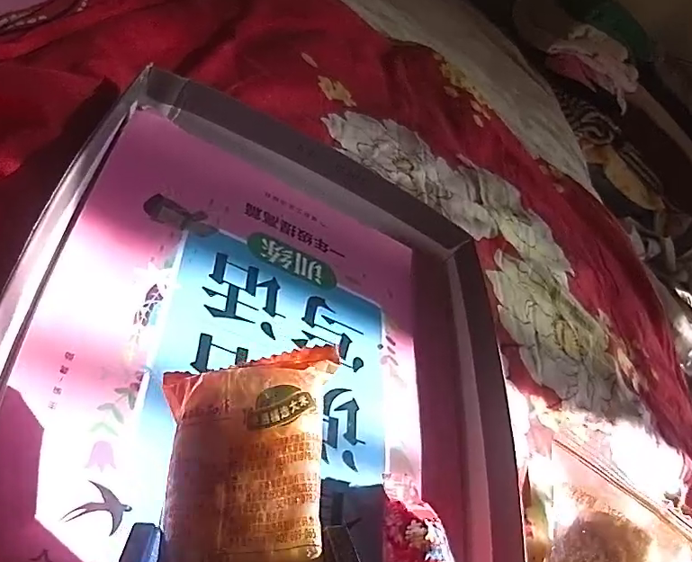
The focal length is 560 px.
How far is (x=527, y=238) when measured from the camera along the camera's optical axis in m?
0.495

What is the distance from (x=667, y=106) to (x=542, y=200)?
4.634 feet

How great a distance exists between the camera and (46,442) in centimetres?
15.3

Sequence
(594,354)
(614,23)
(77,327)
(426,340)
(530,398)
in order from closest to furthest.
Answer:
(77,327) < (426,340) < (530,398) < (594,354) < (614,23)

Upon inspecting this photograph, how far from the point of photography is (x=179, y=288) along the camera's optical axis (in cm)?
22.4

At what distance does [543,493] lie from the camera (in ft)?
0.932

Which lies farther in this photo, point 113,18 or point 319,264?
point 113,18

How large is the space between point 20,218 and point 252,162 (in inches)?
5.49

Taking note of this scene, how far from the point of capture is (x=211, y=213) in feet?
0.865

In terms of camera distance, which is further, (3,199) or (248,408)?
(3,199)

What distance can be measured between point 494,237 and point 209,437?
0.358 m

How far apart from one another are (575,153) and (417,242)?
821 millimetres

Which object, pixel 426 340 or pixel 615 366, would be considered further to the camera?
pixel 615 366

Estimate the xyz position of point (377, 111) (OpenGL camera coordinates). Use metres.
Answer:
(0.031, 0.150, -0.476)

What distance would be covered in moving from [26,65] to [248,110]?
126mm

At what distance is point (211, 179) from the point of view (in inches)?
10.92

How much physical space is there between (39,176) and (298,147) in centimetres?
14.9

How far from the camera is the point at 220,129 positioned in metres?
0.296

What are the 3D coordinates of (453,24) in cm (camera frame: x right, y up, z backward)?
(25.8, 58.5, -115.4)

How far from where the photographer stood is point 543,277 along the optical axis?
447 mm

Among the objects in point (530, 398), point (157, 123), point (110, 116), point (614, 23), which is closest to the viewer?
point (110, 116)

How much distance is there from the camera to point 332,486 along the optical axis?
0.683ft

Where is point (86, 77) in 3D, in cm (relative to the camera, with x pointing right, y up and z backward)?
(-12.6, 11.2, -25.4)
